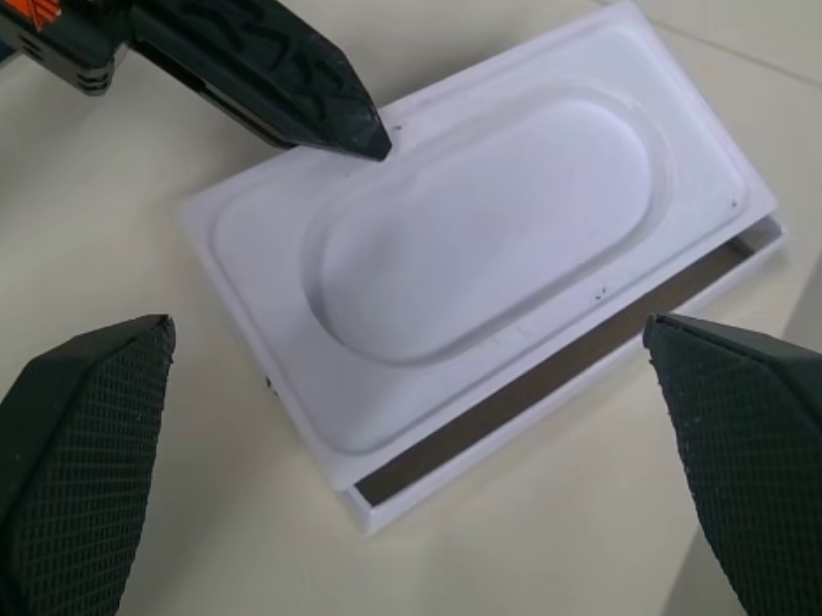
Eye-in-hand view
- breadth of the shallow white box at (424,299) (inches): 3.8
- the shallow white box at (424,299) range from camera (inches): 7.4
